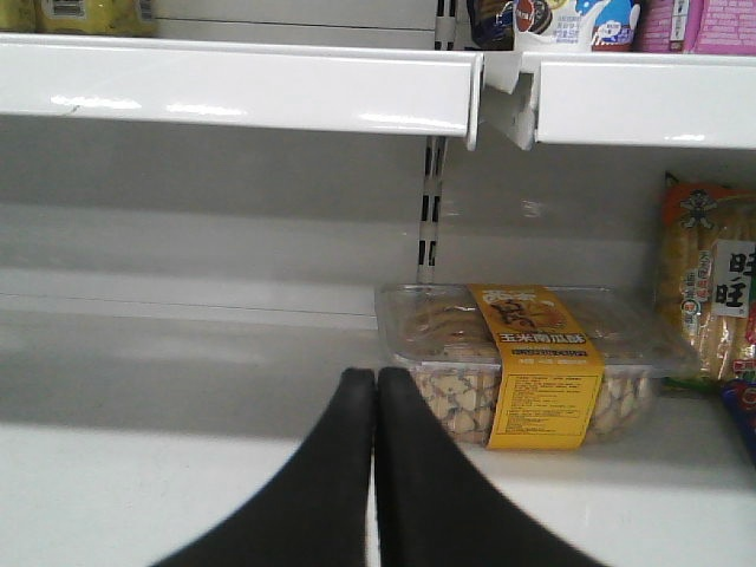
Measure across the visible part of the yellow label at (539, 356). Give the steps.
Real span ≈ 14.5 cm
Edge pixels: (531, 287), (551, 448)
Apparent span = √((551 - 531)² + (448 - 287)²) = 162 px
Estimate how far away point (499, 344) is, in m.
0.432
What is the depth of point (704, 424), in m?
0.505
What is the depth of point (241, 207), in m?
0.617
